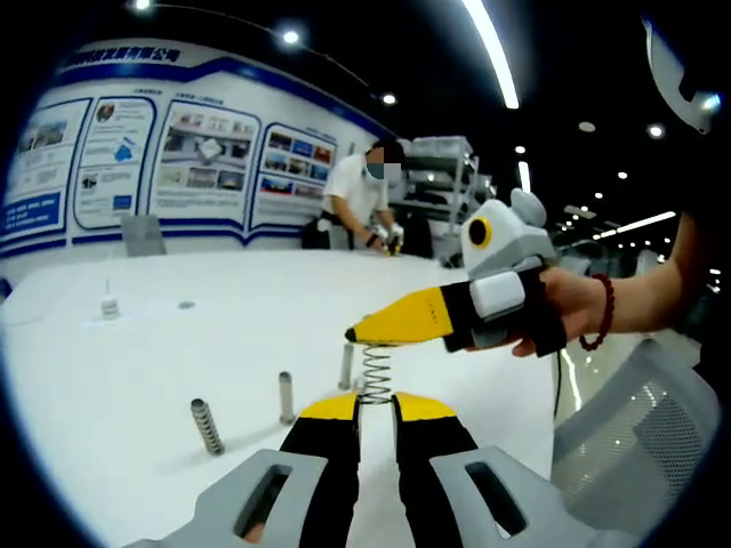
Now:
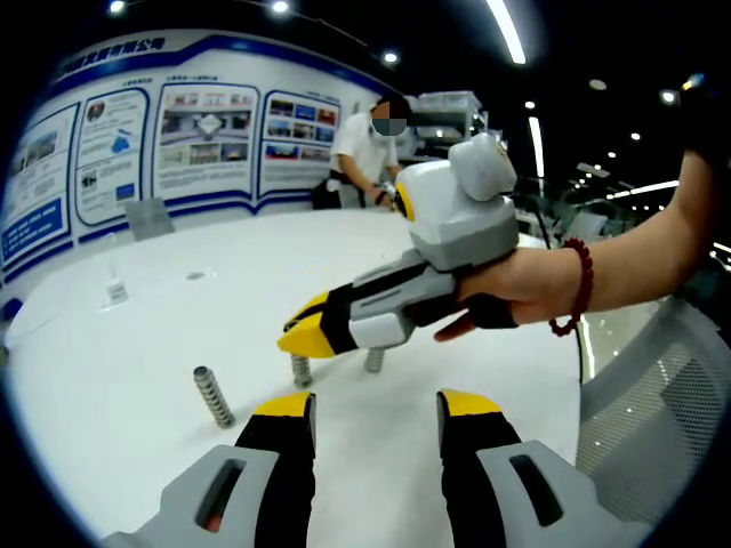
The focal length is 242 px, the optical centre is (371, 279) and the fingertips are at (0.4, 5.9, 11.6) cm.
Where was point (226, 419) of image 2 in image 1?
[217, 447]
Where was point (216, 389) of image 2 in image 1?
[210, 420]
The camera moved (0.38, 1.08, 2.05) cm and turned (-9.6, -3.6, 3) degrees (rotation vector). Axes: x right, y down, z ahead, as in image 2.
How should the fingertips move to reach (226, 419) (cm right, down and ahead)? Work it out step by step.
Match in image 1: (217, 447)
Lens distortion: too large to triangulate
Depth ~ 14.0 cm
Right of the camera ~ -11.2 cm
Down from the camera ~ 10.9 cm
Offset = (right, down, depth) - fingertips = (-11.2, 10.9, 14.0) - (0.4, 5.9, 11.6) = (-11.6, 5.0, 2.4) cm
Between the fingers? no
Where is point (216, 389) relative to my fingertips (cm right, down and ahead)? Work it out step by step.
Match in image 1: (210, 420)
Lens distortion: too large to triangulate
Depth ~ 13.2 cm
Right of the camera ~ -10.9 cm
Down from the camera ~ 7.8 cm
Offset = (right, down, depth) - fingertips = (-10.9, 7.8, 13.2) - (0.4, 5.9, 11.6) = (-11.3, 1.9, 1.6) cm
Between the fingers? no
